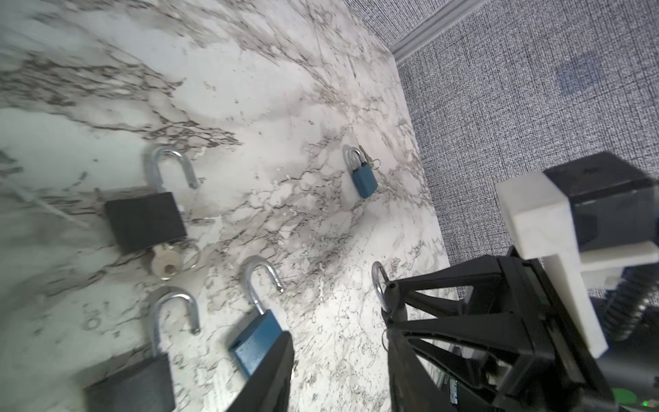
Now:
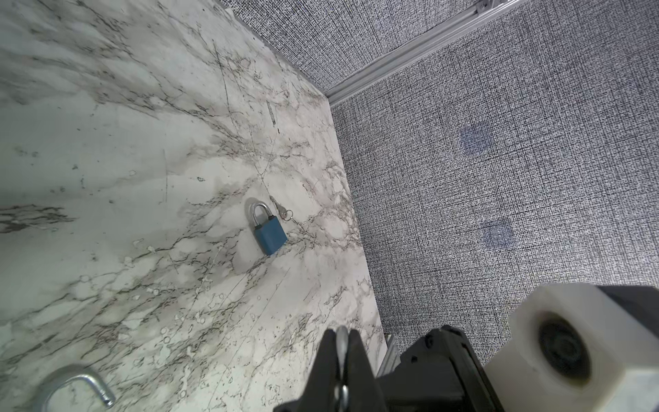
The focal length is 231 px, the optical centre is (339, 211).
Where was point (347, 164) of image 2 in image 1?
[414, 124]
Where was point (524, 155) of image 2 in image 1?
[649, 86]
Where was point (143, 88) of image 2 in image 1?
[266, 37]
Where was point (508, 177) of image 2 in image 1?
[622, 116]
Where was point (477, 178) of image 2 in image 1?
[578, 121]
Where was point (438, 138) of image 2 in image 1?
[524, 81]
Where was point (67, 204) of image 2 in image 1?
[236, 131]
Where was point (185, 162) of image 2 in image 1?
[299, 106]
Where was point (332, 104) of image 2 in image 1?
[397, 61]
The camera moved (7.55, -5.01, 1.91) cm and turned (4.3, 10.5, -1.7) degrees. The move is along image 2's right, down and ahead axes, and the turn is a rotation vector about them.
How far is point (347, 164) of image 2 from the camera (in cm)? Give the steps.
Same point in image 1: (414, 124)
Lens distortion: small
Corrected for the turn = (414, 124) rotated by (-4.3, -10.5, 1.7) degrees = (370, 148)
Parallax in x = 370 - 347 = 23 px
Pixels from centre = 370 - 339 = 31 px
Depth = (focal length * move right - pixels from centre * move ahead) / parallax = (231 * 7.55 - 31 * 1.91) / 23 = (1744.05 - 59.21) / 23 = 1684.84 / 23 = 73.3 cm
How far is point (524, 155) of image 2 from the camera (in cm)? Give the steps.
Same point in image 1: (649, 86)
Lens distortion: small, but non-square pixels can throw off triangulation
Depth by eye ≈ 55.5 cm
